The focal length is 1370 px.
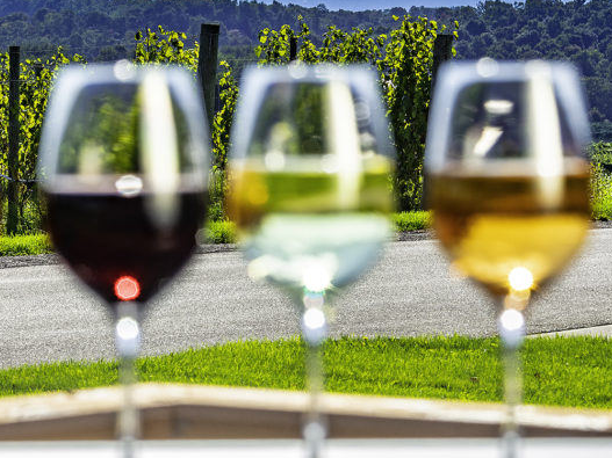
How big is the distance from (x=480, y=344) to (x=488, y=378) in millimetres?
1344

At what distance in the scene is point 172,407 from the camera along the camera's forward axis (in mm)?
1962

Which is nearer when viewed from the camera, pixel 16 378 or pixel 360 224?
pixel 360 224

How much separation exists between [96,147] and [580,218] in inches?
19.2

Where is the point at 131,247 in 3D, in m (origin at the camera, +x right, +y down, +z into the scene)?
(-0.18, 0.02, 1.38)

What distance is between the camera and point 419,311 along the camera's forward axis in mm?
11661

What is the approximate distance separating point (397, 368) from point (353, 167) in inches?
286

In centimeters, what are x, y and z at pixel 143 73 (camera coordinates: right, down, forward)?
(-16, -15, 130)

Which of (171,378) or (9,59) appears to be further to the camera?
(9,59)

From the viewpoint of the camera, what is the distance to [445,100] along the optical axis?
136 centimetres

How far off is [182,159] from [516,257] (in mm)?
354

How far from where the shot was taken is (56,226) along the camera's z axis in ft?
4.58

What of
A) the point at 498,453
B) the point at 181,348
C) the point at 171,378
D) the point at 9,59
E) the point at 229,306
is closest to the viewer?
the point at 498,453

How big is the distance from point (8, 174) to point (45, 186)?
1862 cm

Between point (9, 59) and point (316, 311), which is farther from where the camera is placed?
point (9, 59)

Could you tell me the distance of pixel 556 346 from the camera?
9.57 m

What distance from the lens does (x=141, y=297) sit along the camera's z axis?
1409 mm

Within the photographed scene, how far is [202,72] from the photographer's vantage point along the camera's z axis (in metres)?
19.5

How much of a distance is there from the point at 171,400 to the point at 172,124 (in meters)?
0.76

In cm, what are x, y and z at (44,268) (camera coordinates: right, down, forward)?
(-279, 42, 1458)

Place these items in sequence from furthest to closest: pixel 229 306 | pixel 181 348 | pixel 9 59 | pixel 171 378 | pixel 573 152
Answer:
1. pixel 9 59
2. pixel 229 306
3. pixel 181 348
4. pixel 171 378
5. pixel 573 152

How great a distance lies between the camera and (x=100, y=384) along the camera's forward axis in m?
8.01

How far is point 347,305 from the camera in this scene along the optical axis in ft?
39.5
